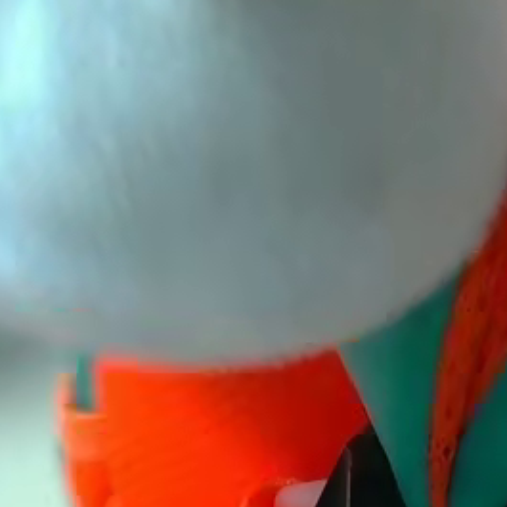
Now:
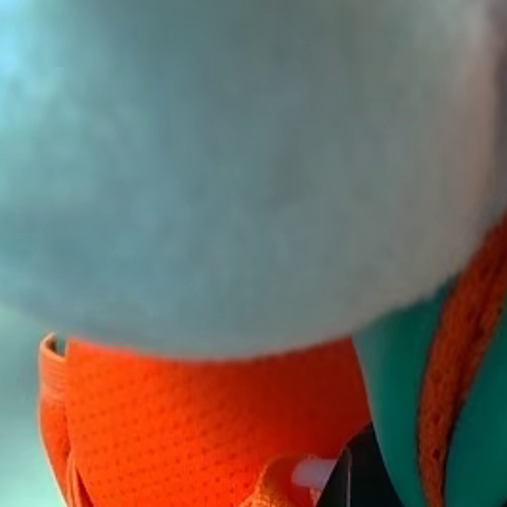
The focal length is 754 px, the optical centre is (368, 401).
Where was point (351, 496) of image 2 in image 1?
on the gripper
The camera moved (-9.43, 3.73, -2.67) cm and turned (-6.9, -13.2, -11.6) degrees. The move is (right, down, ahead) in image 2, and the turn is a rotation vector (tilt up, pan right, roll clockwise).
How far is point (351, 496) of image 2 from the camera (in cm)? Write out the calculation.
Match in image 1: it moves with the camera, so can't triangulate
Depth by eye: about 9.7 cm
